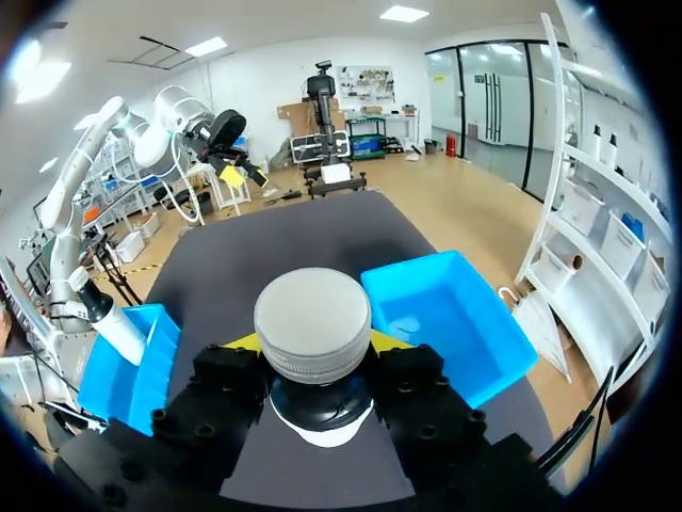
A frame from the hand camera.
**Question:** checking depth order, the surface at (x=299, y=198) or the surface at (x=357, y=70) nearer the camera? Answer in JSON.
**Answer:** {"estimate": "surface at (x=299, y=198)"}

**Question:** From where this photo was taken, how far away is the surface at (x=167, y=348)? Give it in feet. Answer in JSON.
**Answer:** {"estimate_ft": 0.9}

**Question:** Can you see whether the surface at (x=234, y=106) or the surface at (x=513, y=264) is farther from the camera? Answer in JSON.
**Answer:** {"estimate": "surface at (x=234, y=106)"}

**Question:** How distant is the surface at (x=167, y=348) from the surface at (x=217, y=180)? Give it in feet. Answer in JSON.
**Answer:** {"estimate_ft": 9.6}

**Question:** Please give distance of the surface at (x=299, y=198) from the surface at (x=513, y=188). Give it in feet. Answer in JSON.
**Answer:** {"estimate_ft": 9.9}

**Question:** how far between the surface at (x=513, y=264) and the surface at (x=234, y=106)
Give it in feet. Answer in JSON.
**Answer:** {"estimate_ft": 14.8}

